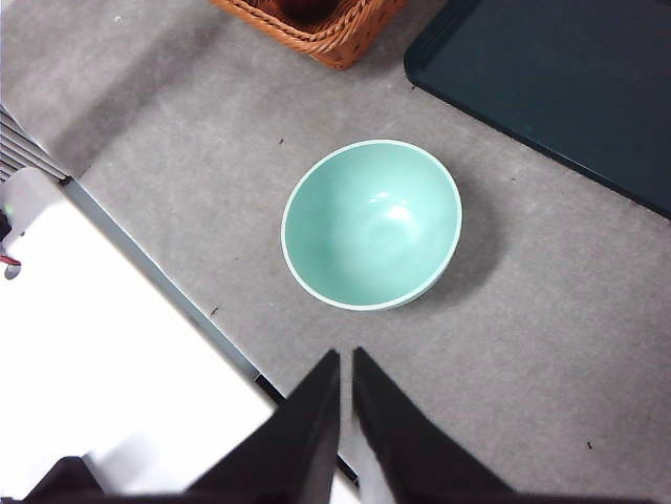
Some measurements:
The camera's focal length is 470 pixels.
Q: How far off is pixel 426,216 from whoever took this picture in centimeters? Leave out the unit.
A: 34.4
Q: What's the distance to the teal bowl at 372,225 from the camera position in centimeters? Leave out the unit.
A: 35.9
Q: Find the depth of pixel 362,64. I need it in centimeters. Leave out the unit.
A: 42.3
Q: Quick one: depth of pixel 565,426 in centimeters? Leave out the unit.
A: 28.2
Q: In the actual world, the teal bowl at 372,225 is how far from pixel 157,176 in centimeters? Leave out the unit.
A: 22.0
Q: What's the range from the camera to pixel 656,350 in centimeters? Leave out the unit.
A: 28.3
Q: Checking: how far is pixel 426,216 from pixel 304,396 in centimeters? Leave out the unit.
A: 26.4
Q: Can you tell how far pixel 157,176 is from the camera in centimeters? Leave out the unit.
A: 44.5
